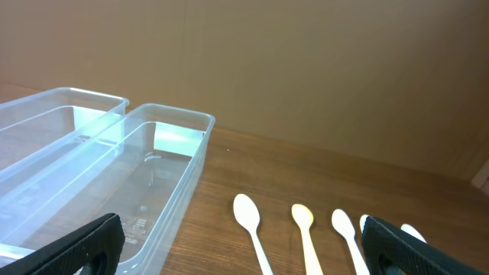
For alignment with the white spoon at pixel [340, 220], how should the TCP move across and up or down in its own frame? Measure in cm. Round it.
right 15 cm, down 20 cm
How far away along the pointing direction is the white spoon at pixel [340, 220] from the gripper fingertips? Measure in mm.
221 mm
